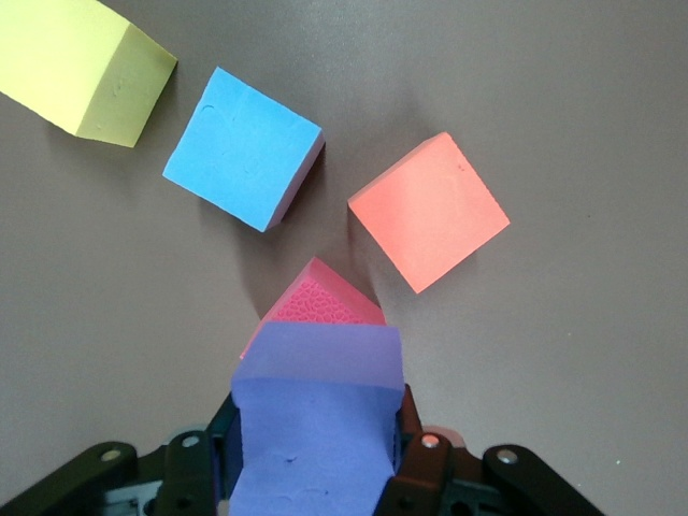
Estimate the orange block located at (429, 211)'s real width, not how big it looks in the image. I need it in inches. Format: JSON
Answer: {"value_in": 2.4}
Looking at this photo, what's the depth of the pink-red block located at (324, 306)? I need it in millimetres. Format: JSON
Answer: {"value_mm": 221}
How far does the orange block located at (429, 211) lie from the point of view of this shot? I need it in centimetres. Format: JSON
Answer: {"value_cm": 21.4}
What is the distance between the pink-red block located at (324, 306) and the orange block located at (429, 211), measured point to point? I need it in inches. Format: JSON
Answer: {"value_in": 2.9}
